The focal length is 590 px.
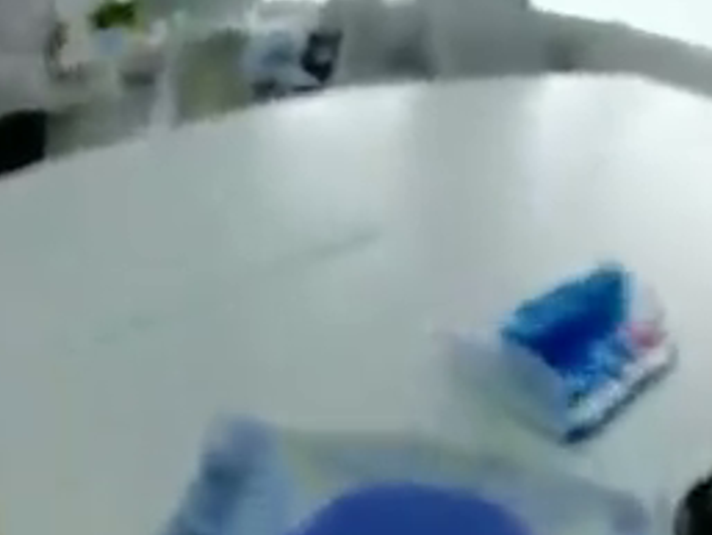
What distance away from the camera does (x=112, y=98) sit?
8.555 ft

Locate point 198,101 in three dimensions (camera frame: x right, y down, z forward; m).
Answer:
(-0.899, -0.946, 3.146)

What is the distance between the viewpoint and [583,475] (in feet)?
0.84

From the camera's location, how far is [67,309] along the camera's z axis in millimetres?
421

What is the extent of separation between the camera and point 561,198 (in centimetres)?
61.2

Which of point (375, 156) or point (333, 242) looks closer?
point (333, 242)

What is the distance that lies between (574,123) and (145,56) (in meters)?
2.32

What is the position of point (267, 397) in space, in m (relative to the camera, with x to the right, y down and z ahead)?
(-0.050, 0.070, 0.320)

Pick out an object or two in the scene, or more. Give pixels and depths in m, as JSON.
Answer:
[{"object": "white table", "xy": [200, 267], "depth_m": 0.469}, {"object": "smaller blue packet", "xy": [574, 334], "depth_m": 0.323}]

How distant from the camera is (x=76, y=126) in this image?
255.0cm

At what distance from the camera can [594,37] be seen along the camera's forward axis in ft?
7.64

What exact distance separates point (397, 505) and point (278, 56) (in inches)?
115.47

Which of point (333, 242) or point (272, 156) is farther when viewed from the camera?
point (272, 156)

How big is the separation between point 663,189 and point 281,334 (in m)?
0.54

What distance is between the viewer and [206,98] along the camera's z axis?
123.71 inches

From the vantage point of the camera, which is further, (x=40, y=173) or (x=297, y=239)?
(x=40, y=173)

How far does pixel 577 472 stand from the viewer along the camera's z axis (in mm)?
260

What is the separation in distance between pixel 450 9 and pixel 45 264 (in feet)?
4.19
